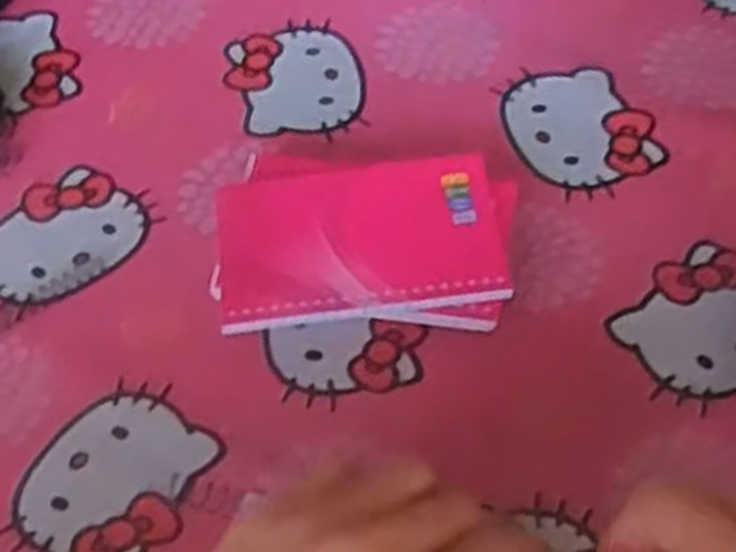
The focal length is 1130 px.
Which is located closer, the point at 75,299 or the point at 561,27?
the point at 75,299

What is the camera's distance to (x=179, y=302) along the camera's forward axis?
54.7 cm

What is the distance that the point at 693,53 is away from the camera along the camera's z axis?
2.045 feet

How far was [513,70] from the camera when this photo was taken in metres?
0.62

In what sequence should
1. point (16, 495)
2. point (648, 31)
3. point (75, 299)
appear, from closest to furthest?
point (16, 495) → point (75, 299) → point (648, 31)

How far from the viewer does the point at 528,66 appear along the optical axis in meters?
0.62

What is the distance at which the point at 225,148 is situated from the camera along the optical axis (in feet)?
1.97

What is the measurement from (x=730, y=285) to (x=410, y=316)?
157 millimetres

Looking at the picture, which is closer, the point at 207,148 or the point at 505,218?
the point at 505,218

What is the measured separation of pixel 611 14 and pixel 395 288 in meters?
0.24

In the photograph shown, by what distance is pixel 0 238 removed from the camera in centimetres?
57.6

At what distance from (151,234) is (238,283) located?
0.08 meters

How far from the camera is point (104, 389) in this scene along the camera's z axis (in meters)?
0.52

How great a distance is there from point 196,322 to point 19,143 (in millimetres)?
157

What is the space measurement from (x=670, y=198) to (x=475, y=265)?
0.391 ft

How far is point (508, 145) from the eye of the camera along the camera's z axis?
593 mm

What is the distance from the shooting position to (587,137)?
1.941ft

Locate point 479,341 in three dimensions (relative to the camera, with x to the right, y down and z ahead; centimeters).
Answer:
(5.2, 3.0, 52.5)

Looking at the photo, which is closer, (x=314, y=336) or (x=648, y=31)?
(x=314, y=336)

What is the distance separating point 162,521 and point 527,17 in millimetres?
350

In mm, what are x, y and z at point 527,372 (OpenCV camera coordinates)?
(73, 44, 516)

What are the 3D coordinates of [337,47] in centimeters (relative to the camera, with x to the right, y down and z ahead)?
(-1.7, -13.0, 64.1)

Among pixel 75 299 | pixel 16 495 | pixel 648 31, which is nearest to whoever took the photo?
pixel 16 495
